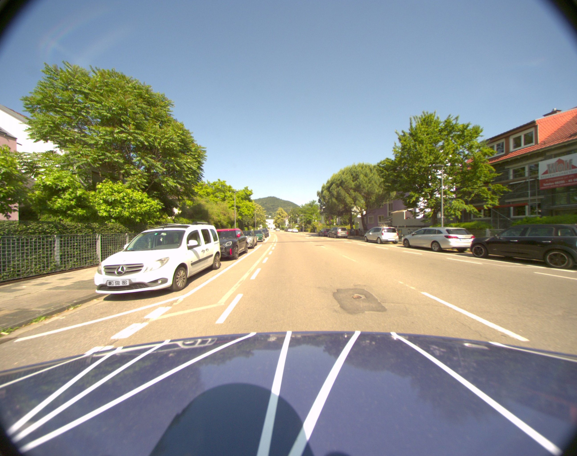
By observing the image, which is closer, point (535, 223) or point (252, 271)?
point (252, 271)

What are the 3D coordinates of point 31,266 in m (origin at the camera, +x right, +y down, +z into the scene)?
(-7.94, 1.10, 6.22)

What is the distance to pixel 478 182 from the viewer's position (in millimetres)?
16091

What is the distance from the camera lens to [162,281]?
4.66 m

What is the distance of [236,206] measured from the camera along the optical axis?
3126cm

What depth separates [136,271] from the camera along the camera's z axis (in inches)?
176

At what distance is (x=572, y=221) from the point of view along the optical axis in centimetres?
1001

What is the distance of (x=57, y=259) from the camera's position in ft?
22.4

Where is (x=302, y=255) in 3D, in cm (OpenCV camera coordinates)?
(75, 150, 1189)

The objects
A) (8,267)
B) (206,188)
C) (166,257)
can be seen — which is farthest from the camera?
(206,188)

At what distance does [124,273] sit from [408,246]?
15.7 meters

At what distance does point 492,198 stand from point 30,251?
84.7 feet

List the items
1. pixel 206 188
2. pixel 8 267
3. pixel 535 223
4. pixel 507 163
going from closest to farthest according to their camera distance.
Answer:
1. pixel 8 267
2. pixel 535 223
3. pixel 507 163
4. pixel 206 188

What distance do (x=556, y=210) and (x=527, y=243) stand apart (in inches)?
435

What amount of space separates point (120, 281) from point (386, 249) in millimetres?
14742

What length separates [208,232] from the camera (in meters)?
7.66

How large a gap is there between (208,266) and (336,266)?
5.00 meters

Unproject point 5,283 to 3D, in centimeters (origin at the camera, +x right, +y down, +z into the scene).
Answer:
(-783, 147, 557)

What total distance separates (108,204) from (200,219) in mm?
10672

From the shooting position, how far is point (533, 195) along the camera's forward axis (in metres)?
15.7

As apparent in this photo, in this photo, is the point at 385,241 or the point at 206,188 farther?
the point at 206,188

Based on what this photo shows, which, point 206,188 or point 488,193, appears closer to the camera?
point 488,193

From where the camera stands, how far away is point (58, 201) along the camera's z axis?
7129 mm
